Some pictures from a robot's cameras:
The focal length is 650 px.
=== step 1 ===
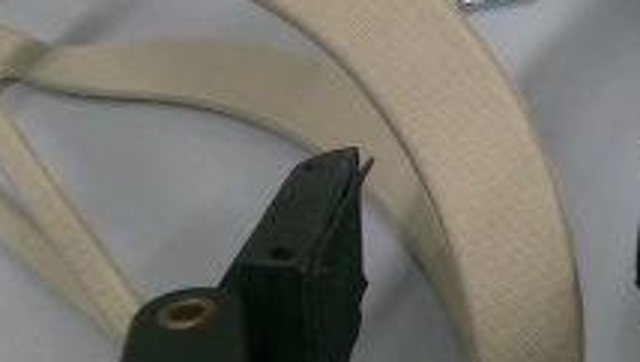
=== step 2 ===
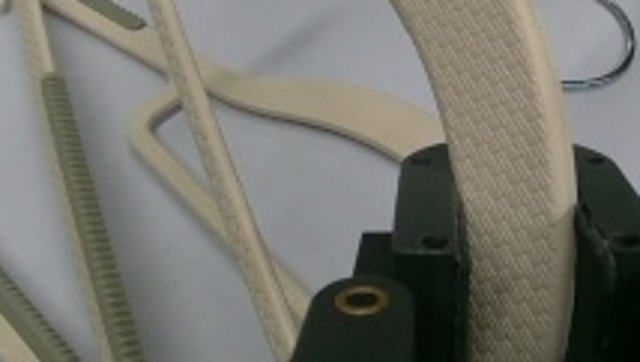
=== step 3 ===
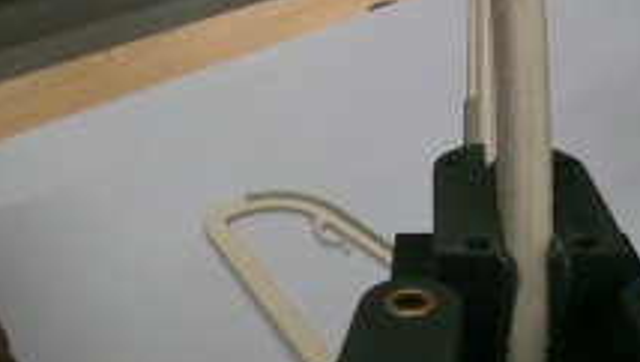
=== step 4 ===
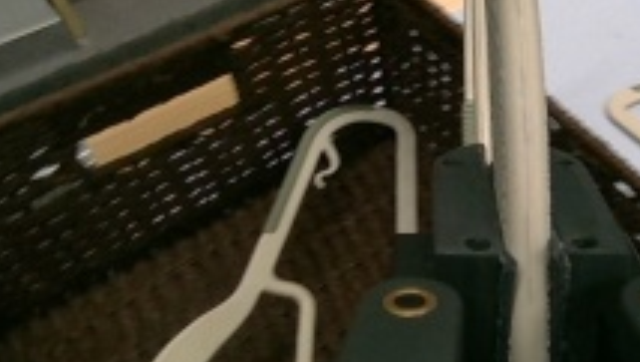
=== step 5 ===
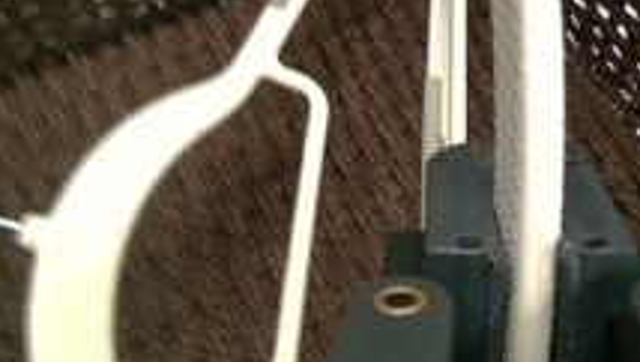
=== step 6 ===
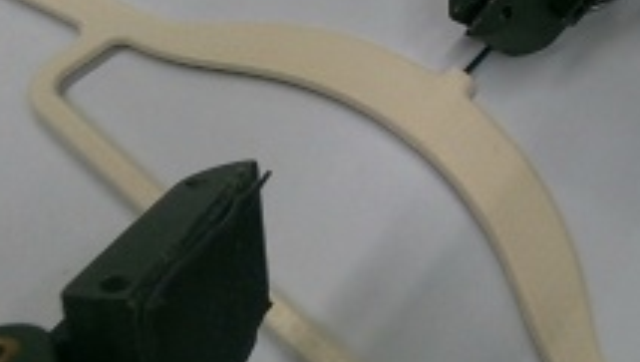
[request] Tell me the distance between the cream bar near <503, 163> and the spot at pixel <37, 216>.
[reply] Approximately 10.4 cm.
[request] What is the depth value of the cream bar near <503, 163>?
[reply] Approximately 14.8 cm.
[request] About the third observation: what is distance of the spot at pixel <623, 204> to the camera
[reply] Approximately 39.3 cm.
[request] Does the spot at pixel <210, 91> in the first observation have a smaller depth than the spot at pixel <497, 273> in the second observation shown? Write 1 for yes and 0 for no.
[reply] 0
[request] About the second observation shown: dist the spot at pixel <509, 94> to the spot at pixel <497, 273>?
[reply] Approximately 2.5 cm.
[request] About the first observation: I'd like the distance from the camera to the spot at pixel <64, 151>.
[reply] Approximately 15.0 cm.
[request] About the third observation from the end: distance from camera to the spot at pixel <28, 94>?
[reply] Approximately 143.3 cm.
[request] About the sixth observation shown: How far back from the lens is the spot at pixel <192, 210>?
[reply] Approximately 8.4 cm.
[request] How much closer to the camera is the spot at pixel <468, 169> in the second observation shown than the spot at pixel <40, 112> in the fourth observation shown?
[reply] 21.7 cm.
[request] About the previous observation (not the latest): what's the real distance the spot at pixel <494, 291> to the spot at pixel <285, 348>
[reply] Approximately 16.8 cm.
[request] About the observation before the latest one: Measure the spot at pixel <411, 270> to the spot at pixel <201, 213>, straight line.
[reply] Approximately 18.9 cm.
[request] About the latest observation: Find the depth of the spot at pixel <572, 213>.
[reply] Approximately 14.3 cm.
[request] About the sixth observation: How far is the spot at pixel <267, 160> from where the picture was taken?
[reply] Approximately 15.6 cm.
